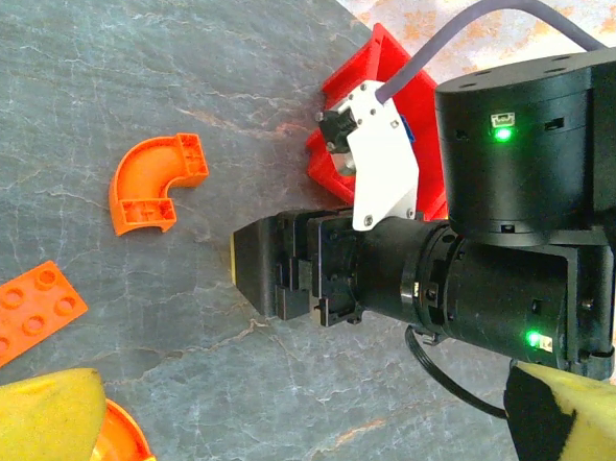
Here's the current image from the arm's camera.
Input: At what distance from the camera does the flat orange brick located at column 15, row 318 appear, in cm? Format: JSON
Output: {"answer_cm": 18.4}
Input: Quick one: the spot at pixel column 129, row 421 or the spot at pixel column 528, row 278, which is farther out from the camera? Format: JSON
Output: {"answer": "spot at pixel column 129, row 421"}
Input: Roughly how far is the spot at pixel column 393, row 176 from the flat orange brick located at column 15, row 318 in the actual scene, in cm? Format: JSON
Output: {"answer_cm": 20.1}
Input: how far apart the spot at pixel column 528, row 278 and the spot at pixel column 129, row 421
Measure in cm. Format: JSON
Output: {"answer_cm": 19.1}
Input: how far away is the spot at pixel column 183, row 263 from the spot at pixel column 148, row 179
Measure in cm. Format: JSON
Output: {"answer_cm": 5.7}
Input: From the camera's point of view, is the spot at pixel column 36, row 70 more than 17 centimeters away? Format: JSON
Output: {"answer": true}
